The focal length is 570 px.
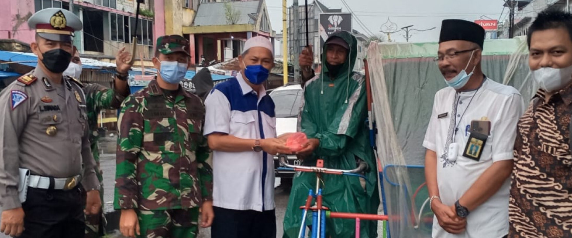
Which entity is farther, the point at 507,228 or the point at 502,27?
the point at 502,27

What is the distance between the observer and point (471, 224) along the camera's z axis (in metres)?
2.53

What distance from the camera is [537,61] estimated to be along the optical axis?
7.34 feet

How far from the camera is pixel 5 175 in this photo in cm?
277

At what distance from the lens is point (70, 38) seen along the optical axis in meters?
3.18

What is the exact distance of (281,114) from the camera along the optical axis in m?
9.63

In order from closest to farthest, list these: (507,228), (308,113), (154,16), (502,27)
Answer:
(507,228) → (308,113) → (154,16) → (502,27)

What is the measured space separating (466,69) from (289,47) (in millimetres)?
52760

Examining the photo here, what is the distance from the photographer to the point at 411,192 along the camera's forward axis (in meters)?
3.21

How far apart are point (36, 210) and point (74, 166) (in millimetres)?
309

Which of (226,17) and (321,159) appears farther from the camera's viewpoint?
(226,17)

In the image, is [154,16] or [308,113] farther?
[154,16]

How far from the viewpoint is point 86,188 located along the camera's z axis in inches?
134

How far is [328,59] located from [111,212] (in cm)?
365

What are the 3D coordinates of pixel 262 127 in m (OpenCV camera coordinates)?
(-0.14, 0.05, 3.34)

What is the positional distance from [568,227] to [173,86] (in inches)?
83.9

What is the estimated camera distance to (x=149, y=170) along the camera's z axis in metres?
3.15

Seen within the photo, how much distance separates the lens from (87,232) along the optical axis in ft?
12.8

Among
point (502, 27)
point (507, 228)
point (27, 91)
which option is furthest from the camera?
point (502, 27)

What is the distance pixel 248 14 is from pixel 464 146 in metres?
34.8

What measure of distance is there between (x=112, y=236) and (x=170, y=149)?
3331mm

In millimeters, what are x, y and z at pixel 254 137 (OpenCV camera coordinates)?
(-185, 106, 3298)

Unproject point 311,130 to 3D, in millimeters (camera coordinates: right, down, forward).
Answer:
(159, 74, 3604)
